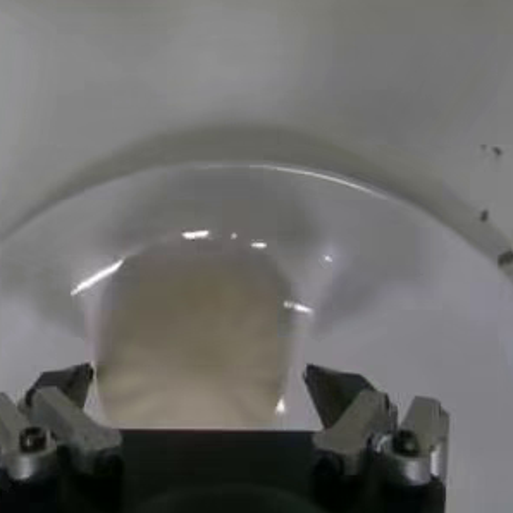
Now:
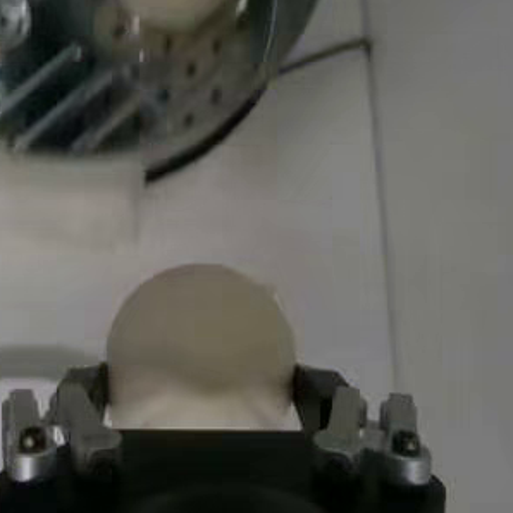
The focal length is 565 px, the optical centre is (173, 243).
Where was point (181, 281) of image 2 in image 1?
moved
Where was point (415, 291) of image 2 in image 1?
out of view
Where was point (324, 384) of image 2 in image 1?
on the gripper
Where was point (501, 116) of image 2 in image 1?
out of view
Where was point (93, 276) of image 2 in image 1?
out of view
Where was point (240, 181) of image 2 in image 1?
out of view
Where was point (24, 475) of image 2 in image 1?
on the gripper
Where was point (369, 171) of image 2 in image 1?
out of view
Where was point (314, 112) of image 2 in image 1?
out of view
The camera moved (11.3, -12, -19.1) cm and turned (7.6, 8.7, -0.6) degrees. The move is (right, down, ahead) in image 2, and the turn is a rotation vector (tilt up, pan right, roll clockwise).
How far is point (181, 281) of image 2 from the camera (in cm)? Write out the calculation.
Match in image 1: it moved, so can't triangulate
Depth ≈ 23.1 cm
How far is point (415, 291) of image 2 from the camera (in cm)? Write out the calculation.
Match in image 1: out of view, so can't triangulate
Depth ≈ 47.5 cm
